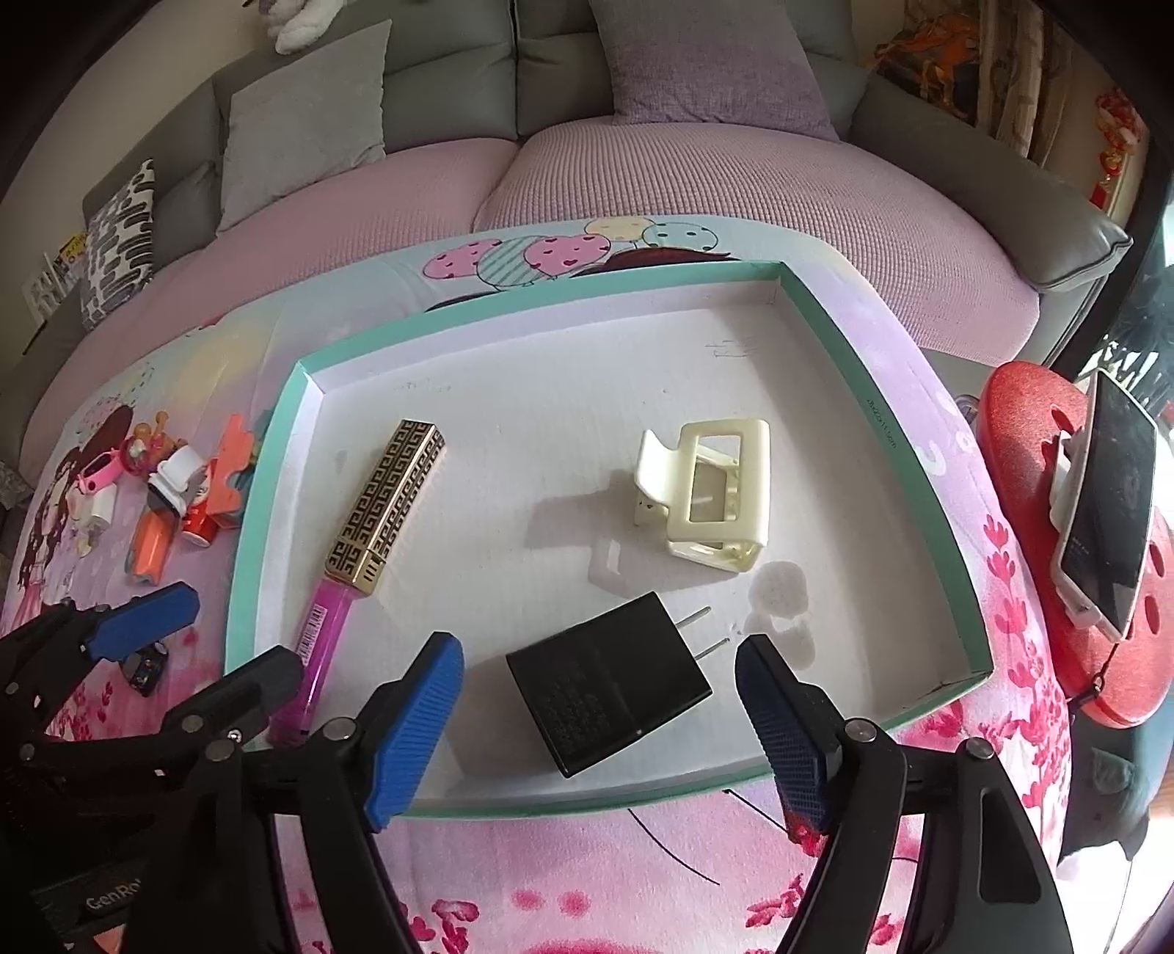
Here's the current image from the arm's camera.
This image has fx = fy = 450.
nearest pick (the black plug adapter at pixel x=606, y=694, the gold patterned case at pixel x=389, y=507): black plug adapter
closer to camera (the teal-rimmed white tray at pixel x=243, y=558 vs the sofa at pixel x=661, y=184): teal-rimmed white tray
